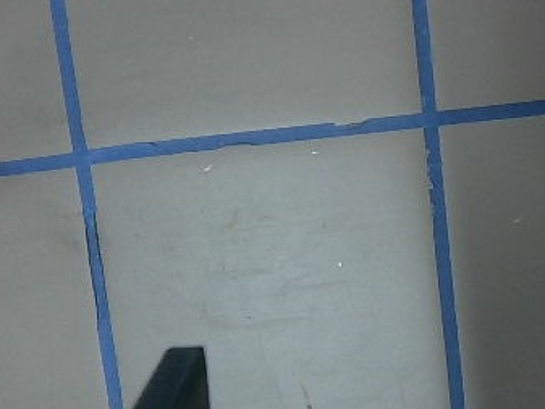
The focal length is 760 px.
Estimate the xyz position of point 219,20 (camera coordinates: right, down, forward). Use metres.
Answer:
(-0.035, -0.123, 0.509)

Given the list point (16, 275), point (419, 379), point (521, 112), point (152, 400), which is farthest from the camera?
point (16, 275)

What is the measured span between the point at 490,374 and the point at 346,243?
133 millimetres

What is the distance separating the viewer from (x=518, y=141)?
0.482 m

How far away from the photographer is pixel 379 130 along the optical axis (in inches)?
19.63

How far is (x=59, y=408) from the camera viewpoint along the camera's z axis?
1.867 ft

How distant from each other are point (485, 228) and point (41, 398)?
0.336m

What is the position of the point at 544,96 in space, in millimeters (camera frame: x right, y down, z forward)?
(177, -71, 475)

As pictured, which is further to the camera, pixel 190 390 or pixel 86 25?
pixel 86 25

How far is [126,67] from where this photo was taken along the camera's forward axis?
52.5cm

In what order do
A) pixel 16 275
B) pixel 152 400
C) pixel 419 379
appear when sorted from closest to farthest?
pixel 152 400, pixel 419 379, pixel 16 275

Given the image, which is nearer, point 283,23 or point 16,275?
point 283,23

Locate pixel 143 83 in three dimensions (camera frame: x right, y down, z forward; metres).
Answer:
(-0.086, -0.082, 0.525)

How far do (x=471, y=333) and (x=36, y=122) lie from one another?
0.330 meters

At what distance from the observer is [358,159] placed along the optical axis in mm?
504

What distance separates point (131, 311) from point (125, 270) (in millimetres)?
29

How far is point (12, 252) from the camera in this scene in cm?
55.9

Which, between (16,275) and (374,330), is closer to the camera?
(374,330)

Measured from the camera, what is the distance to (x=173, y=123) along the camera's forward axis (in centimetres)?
52.5

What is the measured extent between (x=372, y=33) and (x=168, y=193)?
176 mm

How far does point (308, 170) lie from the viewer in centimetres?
51.1

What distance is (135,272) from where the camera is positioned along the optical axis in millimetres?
544

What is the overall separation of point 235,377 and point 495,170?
0.230 meters
